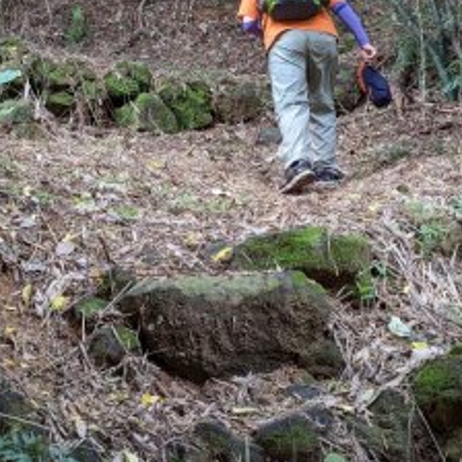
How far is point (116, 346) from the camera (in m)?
3.188
